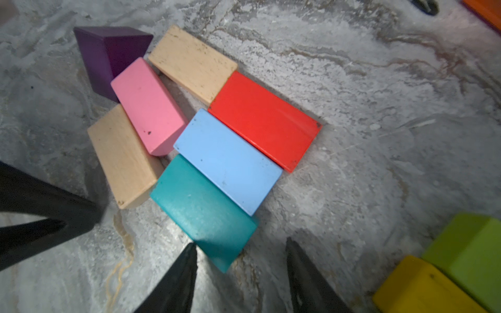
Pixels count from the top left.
Can you tell which is nearer the fingertips, the purple wedge at x=108, y=54 or the pink brick at x=148, y=108?
=> the pink brick
